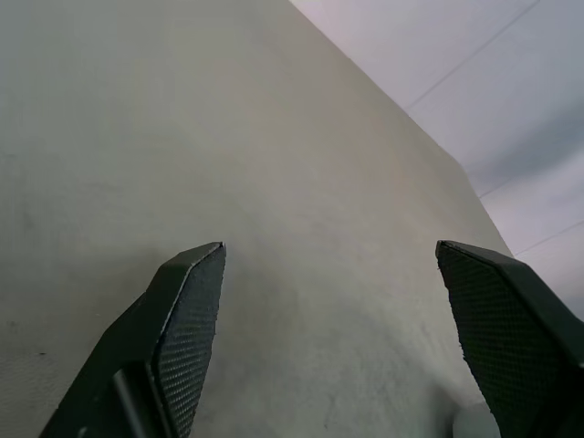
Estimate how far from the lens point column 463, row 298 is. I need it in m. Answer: I'd say 0.089 m.
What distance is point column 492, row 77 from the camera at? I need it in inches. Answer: 25.7 in or so.
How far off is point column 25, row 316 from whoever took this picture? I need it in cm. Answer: 9.0 cm or so.
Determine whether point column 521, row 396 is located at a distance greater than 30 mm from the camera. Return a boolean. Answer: True
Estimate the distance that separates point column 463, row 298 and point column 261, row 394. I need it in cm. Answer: Straight line: 7.9 cm.
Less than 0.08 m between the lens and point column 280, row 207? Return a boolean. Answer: False
